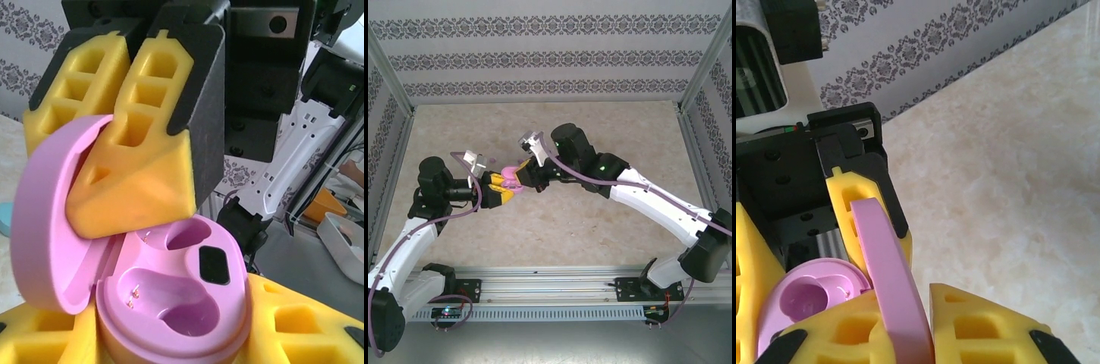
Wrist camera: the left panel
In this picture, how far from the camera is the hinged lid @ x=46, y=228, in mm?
approx. 55 mm

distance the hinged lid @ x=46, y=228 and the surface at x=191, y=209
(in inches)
approx. 2.0 in

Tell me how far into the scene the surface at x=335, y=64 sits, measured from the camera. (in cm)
approx. 41.7 cm

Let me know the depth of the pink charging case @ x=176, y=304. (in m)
approx. 0.080 m

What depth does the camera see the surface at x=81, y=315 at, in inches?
approx. 2.7 in

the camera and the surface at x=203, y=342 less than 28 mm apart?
no

